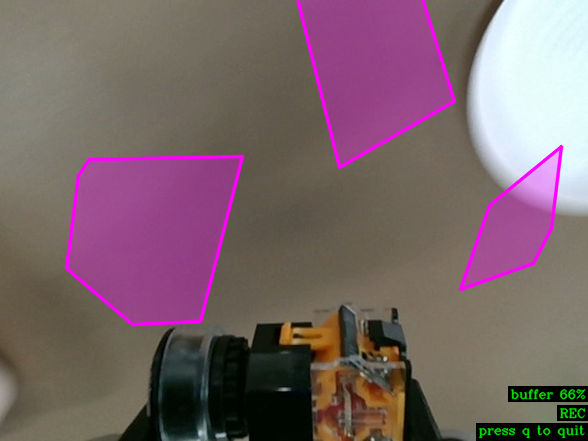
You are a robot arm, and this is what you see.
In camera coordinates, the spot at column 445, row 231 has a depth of 37.1 centimeters.
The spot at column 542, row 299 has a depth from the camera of 39.6 centimeters.
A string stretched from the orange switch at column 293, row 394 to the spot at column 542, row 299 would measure 35.1 centimeters.
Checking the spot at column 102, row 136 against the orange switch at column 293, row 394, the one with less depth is the orange switch at column 293, row 394.
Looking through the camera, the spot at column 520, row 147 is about 32.2 centimeters away.
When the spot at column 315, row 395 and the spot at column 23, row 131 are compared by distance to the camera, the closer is the spot at column 315, row 395.
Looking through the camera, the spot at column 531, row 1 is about 27.3 centimeters away.
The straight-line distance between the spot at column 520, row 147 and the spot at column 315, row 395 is 26.9 centimeters.
